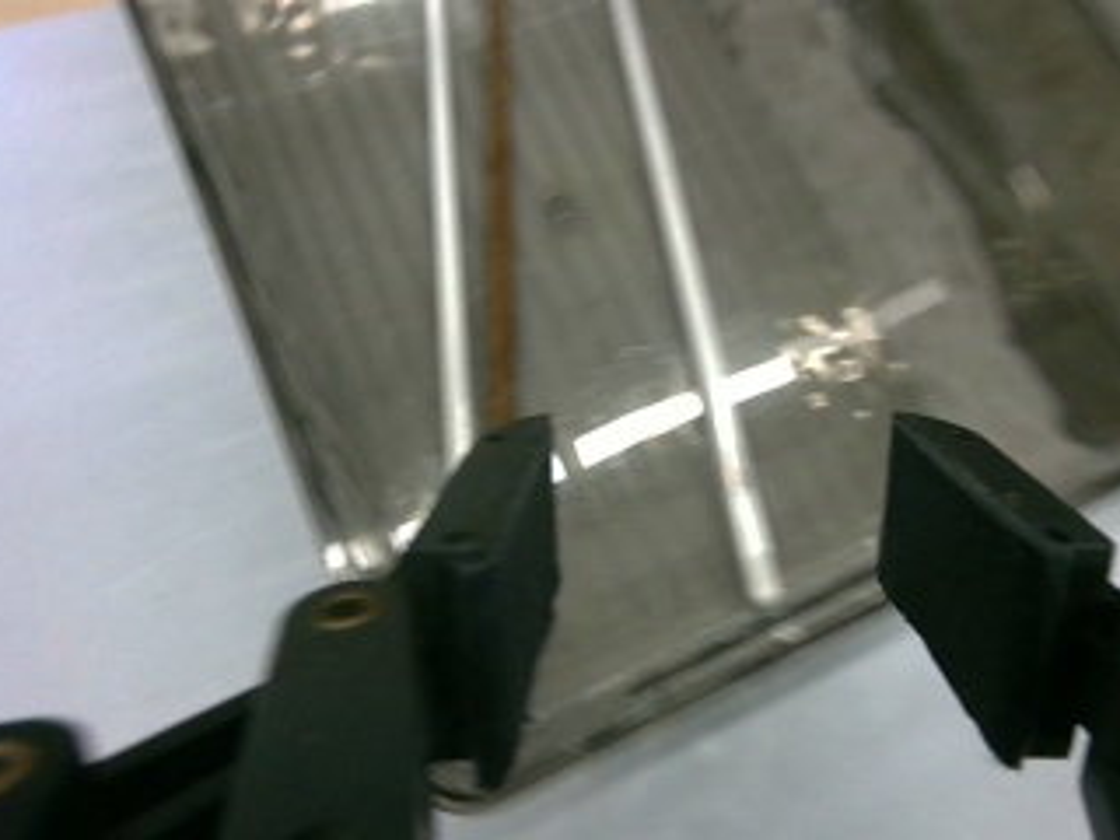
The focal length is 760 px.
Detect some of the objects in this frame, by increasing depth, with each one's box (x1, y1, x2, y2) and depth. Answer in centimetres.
1. silver metal rod: [609, 0, 784, 606]; 20.6 cm
2. silver metal rod: [424, 0, 476, 469]; 20.7 cm
3. brown rod: [486, 0, 518, 427]; 20.9 cm

